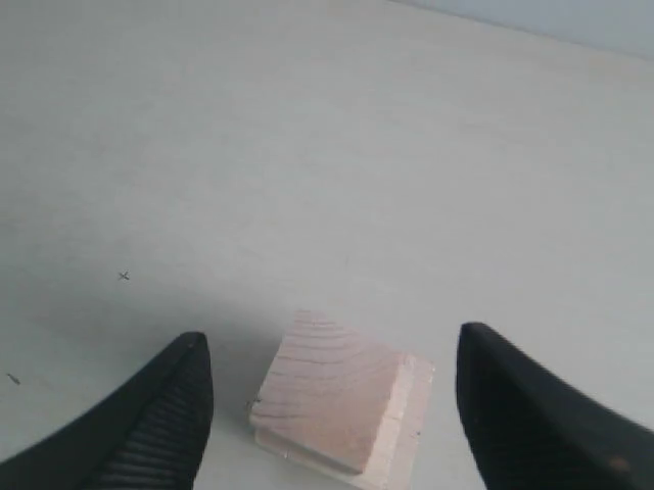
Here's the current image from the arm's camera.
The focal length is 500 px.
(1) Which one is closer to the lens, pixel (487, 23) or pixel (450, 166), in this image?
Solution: Pixel (450, 166).
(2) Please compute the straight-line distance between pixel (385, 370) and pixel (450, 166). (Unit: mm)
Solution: 333 millimeters.
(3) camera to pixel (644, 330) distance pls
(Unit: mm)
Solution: 397 millimeters.
